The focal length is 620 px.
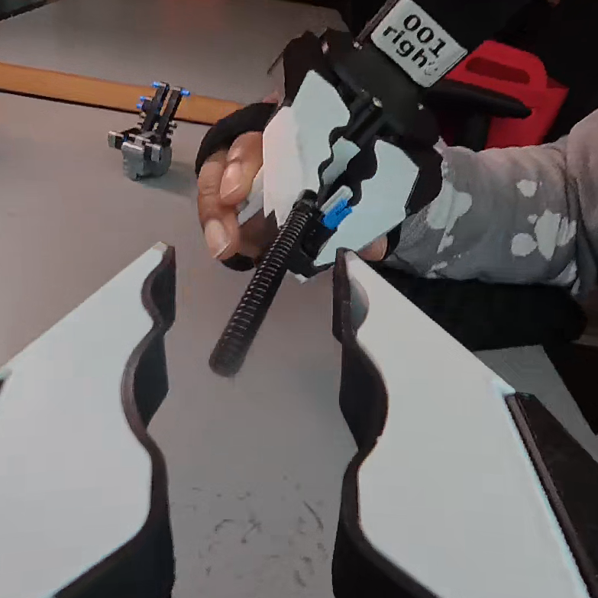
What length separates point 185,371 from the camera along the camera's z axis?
1.137ft

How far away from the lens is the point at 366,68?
296 mm

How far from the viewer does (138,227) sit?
0.488m

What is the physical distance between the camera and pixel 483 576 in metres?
0.068

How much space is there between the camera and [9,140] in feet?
1.949
